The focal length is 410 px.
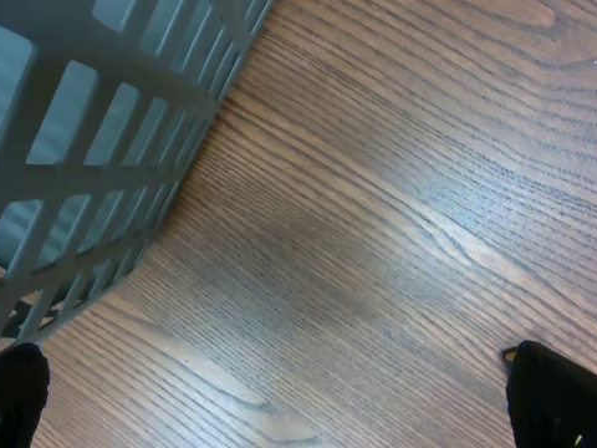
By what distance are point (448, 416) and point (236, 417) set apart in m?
0.136

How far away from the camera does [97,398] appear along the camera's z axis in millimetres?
282

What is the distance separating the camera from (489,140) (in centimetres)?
23.9

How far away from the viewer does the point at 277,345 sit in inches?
10.39

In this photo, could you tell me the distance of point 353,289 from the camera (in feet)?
0.837

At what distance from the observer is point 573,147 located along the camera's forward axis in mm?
235

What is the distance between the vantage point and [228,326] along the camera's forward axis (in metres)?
0.266

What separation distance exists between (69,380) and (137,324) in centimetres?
7.4

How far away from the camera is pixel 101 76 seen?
99 mm

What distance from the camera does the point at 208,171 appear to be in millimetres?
257

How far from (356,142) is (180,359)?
185 millimetres

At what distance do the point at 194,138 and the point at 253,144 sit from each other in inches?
1.84

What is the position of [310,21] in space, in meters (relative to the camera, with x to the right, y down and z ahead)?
(0.007, -0.121, 0.243)

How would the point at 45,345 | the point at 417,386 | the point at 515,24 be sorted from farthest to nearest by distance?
the point at 45,345, the point at 417,386, the point at 515,24

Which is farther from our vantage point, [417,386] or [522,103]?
[417,386]

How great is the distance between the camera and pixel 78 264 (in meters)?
0.148

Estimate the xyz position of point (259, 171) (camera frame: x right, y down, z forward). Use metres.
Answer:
(-0.025, -0.033, 0.254)

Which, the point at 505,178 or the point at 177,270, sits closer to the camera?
the point at 505,178

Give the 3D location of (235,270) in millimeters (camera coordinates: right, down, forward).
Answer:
(-42, 30, 262)

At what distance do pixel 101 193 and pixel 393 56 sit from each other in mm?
184

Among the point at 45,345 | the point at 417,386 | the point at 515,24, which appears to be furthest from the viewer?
the point at 45,345

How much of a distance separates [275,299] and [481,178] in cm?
14.3

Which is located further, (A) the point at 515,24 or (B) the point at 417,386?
(B) the point at 417,386
